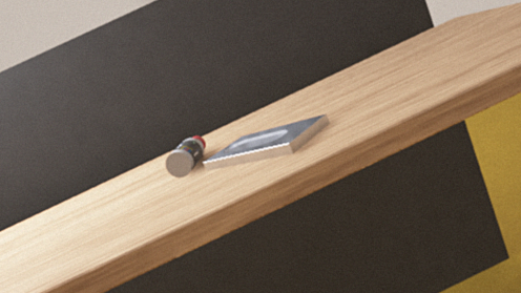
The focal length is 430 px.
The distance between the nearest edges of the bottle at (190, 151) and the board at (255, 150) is 3.1 cm.
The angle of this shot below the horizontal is 12°.
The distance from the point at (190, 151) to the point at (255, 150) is 15.6 cm.
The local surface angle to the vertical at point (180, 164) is 0°.
